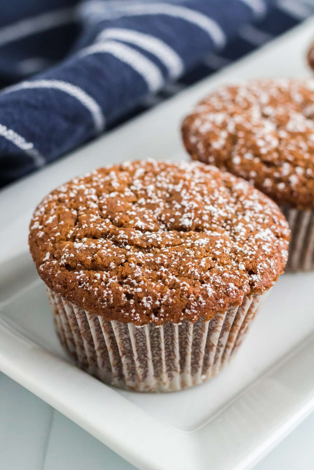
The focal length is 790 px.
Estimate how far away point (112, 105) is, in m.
0.32
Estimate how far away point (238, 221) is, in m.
0.24
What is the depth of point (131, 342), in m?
0.23
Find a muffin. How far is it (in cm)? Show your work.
Pixel: (157, 270)
Endpoints: (50, 294), (287, 238)
Size in pixels = √((287 - 50)² + (294 - 238)²) = 244 px
Actual size ≈ 7.2 cm
Depth = focal length × actual size / size in pixels = 790 × 7.2 / 244 = 23.3 cm
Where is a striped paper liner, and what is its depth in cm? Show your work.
Pixel: (151, 345)
Endpoints: (63, 345), (238, 345)
Size in pixels = 238 - 63 = 175 px
Actual size ≈ 5.3 cm
Depth = focal length × actual size / size in pixels = 790 × 5.3 / 175 = 23.9 cm
